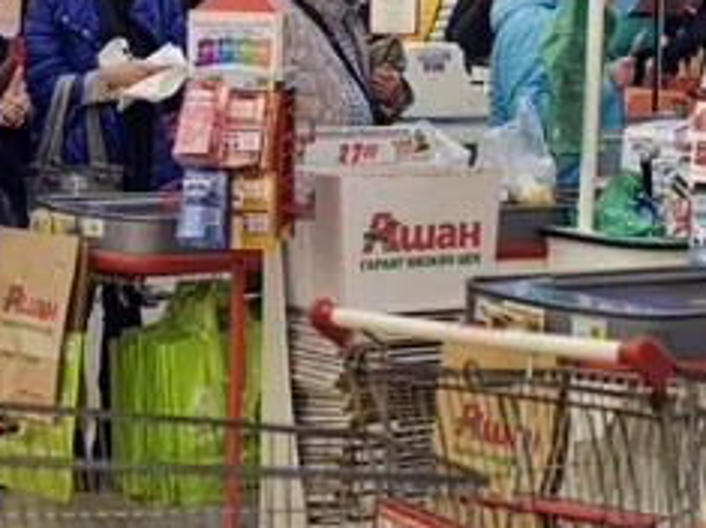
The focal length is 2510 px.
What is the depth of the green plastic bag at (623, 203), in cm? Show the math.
Edges: (626, 168), (626, 237)
Actual span: about 17.2 cm
Span in the image = 237 - 168 = 69 px
Depth = focal length * actual span / span in the image = 2510 * 17.2 / 69 = 625.7 cm
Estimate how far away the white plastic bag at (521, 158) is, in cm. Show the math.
Edges: (524, 98), (523, 205)
Actual span: about 27.9 cm
Span in the image = sqrt((524 - 523)^2 + (205 - 98)^2) = 107 px
Depth = focal length * actual span / span in the image = 2510 * 27.9 / 107 = 654.5 cm
